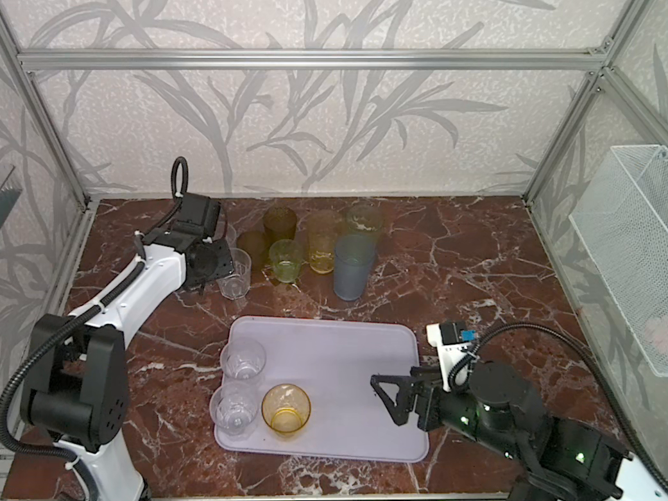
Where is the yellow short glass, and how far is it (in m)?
(287, 407), 0.869 m
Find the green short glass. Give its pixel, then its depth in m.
(287, 254), 1.072 m
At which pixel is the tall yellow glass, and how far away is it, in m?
(319, 228), 1.048 m
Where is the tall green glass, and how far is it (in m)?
(364, 212), 1.270 m
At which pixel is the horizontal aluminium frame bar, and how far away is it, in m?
(564, 60), 0.979 m
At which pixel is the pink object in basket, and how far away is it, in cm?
(659, 330), 76.6 cm
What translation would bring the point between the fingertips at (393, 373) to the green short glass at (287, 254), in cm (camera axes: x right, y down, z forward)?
-16.4, -17.2, 34.0
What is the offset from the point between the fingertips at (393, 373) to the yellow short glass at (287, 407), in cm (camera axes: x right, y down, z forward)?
-16.4, 10.2, 13.7
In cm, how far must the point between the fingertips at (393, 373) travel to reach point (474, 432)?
15.3
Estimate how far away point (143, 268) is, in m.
0.602
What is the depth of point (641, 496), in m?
0.490
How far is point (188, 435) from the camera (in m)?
0.853
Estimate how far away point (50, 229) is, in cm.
113.8
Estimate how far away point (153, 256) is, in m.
0.629
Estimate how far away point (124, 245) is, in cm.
114.5
